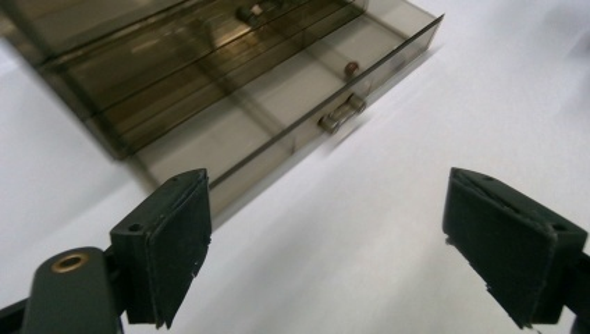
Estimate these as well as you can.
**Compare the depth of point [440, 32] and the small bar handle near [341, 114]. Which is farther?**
point [440, 32]

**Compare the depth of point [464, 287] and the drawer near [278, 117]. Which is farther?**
drawer near [278, 117]

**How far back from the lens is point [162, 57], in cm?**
15.8

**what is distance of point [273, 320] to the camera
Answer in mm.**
140

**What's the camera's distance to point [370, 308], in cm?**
14.3

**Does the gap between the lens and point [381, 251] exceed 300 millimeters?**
no

